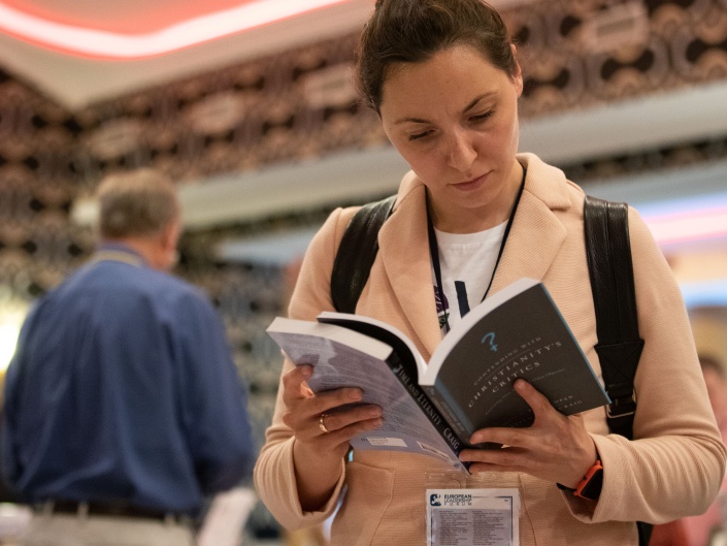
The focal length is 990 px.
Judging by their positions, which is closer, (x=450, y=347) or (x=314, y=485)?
(x=450, y=347)

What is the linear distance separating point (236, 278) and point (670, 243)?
364cm

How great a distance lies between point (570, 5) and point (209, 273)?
417 centimetres

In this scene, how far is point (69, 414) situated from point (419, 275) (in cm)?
158

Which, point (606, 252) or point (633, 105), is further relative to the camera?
point (633, 105)

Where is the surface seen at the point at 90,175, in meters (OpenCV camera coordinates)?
(-2.07, -0.74, 7.51)

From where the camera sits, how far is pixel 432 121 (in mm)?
1349

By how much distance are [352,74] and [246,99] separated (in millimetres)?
5156

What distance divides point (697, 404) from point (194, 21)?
563 centimetres

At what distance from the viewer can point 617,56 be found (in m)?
5.06

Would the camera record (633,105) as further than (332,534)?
Yes

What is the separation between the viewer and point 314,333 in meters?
1.12

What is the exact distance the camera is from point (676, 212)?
21.9 ft

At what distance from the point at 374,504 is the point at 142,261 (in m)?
1.73

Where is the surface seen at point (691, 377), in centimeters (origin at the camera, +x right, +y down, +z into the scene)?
(42, 13, 127)

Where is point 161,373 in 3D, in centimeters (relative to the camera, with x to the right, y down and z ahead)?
(-54, 27, 265)

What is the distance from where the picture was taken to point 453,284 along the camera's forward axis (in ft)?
4.60

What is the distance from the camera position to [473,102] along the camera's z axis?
4.39ft

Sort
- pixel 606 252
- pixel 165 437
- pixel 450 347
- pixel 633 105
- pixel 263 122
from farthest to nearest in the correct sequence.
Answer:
pixel 263 122 → pixel 633 105 → pixel 165 437 → pixel 606 252 → pixel 450 347

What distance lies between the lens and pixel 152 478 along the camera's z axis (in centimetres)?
260

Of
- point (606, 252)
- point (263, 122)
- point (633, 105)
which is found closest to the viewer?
point (606, 252)

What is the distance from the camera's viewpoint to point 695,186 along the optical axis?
6.02m

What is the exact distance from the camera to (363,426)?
1203 mm
